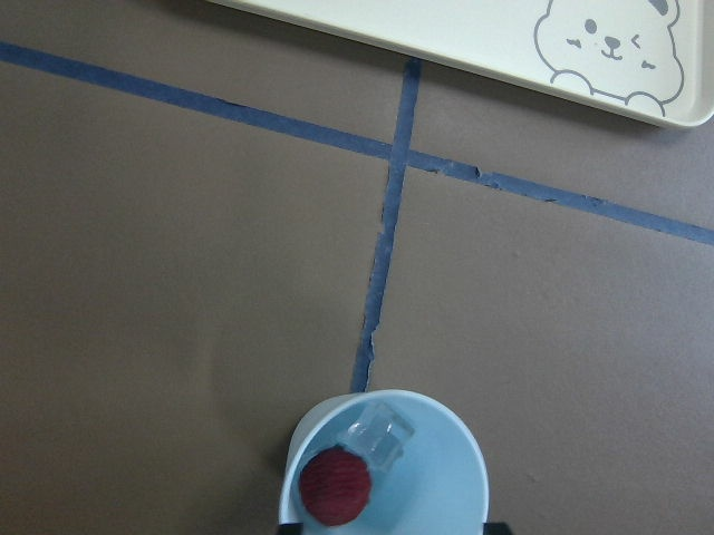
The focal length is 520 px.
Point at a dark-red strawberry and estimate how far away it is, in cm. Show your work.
Position in the image: (336, 489)
Endpoints: (310, 512), (362, 460)
Apparent size = √((362 − 310)² + (512 − 460)²) = 74 px
True size ≈ 3.1 cm
Depth = focal length × true size / apparent size = 520 × 3.1 / 74 = 21.8 cm
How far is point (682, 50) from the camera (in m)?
0.351
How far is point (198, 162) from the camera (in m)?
0.269
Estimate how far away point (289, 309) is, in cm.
27.0
